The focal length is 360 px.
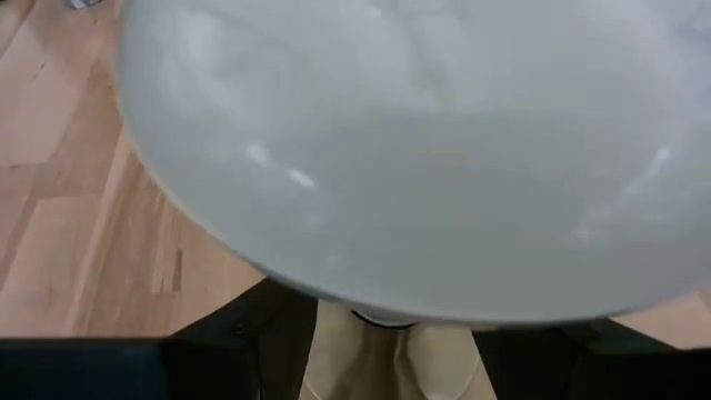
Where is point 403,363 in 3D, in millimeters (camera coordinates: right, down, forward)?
(23, 82, 183)

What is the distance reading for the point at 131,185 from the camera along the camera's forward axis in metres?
0.250

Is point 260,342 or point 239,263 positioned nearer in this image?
point 260,342

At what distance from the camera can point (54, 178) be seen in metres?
0.254

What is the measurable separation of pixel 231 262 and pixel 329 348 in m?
0.078

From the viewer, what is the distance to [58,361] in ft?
0.114

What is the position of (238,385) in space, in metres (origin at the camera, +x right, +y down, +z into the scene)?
(-0.017, 0.026, 0.051)

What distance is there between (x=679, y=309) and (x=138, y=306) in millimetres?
300

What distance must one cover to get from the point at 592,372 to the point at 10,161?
363 mm

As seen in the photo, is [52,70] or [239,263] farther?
[52,70]

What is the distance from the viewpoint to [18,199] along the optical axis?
0.804ft

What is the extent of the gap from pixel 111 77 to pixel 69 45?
77 mm

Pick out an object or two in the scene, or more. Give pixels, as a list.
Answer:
- globe (422,145)

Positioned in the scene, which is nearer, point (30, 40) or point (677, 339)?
point (677, 339)

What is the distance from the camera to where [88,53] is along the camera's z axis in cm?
33.4

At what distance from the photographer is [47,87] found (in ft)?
1.014

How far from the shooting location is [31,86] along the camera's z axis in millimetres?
310

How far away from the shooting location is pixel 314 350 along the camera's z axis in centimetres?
18.8
